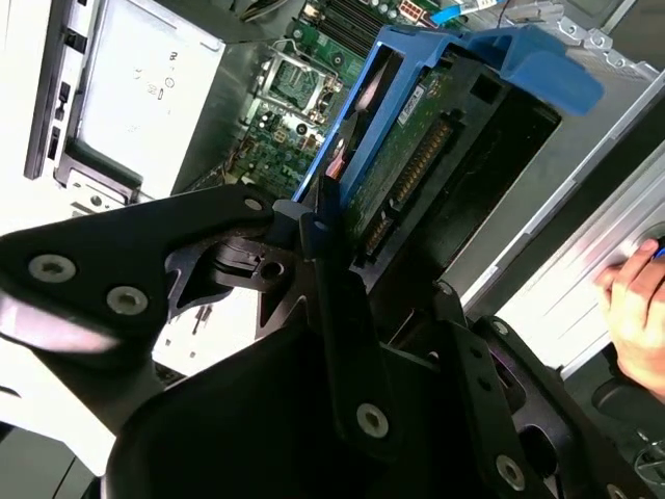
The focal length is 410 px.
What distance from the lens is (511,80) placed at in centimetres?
9.0

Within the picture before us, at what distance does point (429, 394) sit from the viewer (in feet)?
0.284

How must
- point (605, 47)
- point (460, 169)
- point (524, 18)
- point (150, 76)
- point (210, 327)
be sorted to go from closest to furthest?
point (460, 169) → point (605, 47) → point (150, 76) → point (524, 18) → point (210, 327)

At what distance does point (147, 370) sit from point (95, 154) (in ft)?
0.947

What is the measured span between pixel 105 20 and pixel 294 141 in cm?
20.0

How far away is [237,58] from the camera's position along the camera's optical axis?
29.6cm

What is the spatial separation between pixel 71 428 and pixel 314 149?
386mm

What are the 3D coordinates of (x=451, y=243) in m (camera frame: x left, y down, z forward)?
(-0.034, -0.001, 0.117)

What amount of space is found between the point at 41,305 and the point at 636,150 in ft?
0.986

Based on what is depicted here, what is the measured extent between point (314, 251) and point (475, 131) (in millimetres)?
50

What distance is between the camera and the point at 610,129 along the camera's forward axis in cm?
25.1

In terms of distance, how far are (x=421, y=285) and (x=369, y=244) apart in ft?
0.065

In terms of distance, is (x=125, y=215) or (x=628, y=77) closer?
(x=125, y=215)

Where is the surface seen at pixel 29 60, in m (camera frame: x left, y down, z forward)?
(0.195, -0.121, 0.264)

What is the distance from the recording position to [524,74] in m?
0.089

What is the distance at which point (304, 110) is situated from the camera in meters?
0.406

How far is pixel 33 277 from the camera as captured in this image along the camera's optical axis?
0.064 meters

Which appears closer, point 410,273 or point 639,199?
point 410,273

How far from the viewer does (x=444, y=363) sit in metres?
0.096

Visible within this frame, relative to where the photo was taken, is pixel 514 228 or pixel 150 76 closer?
pixel 150 76

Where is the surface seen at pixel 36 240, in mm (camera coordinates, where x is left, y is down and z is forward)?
(50, -1, 69)

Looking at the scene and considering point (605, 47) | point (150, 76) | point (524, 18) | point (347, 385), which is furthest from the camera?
point (524, 18)

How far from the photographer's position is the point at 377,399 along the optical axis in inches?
2.78
